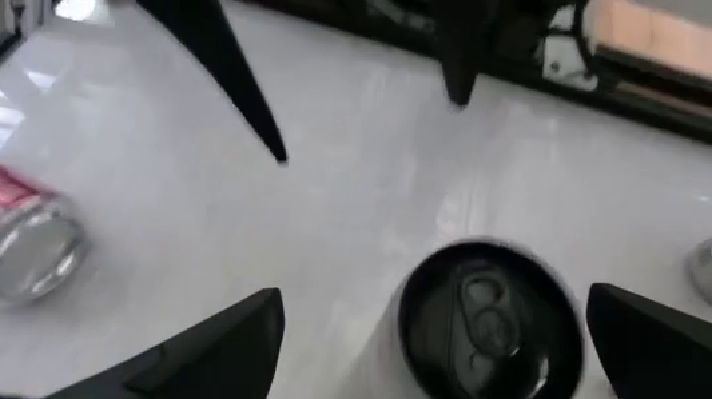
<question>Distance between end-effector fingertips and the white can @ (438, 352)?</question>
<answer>0.012 m</answer>
